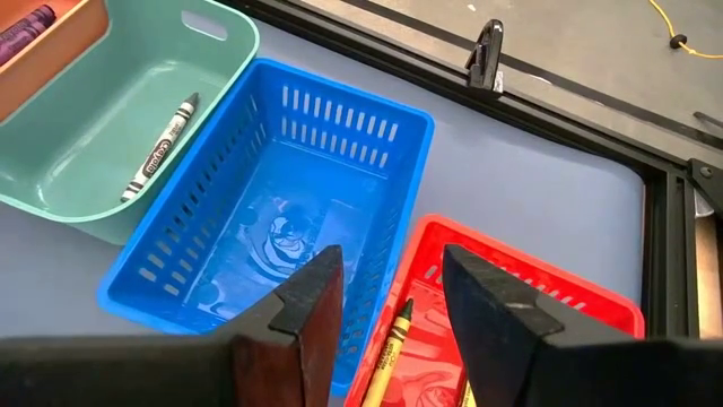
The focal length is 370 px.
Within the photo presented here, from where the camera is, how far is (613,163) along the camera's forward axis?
0.940 feet

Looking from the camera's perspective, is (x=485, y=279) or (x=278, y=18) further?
(x=278, y=18)

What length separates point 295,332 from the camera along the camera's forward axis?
2.34 inches

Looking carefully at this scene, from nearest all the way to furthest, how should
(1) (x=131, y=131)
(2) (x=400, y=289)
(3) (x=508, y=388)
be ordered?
(3) (x=508, y=388), (2) (x=400, y=289), (1) (x=131, y=131)

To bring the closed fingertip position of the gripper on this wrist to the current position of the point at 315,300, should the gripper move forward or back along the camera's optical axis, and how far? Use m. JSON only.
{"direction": "back", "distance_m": 0.038}

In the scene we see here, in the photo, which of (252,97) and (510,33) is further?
(510,33)

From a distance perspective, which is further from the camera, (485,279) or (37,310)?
(37,310)

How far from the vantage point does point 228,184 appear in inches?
8.47

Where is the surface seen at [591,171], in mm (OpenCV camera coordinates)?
(177, -24, 281)

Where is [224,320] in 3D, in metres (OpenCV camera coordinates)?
(-0.074, 0.064, 0.197)

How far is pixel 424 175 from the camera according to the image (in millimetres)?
262

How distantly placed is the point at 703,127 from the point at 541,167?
1.92 m

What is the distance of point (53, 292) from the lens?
195 mm

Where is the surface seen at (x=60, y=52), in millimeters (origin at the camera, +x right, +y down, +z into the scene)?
(-170, -85, 207)

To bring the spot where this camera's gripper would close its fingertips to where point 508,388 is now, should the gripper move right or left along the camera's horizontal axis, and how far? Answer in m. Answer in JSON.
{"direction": "right", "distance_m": 0.018}

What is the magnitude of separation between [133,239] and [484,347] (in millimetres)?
146

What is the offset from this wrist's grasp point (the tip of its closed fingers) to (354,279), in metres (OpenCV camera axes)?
(-0.014, 0.027, 0.108)

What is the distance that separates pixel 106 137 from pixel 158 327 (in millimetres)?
156

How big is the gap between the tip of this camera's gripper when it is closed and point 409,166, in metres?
0.10

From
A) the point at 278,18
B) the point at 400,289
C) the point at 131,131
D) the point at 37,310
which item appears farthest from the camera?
the point at 278,18

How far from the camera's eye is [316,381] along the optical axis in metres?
0.07

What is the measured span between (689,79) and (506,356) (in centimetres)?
234.2

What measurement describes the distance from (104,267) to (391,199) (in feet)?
0.55

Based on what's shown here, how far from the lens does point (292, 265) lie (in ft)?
0.71

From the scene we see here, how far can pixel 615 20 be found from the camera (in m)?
1.89

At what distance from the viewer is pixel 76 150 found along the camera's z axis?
22.9 cm

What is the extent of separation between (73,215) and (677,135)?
2.06 metres
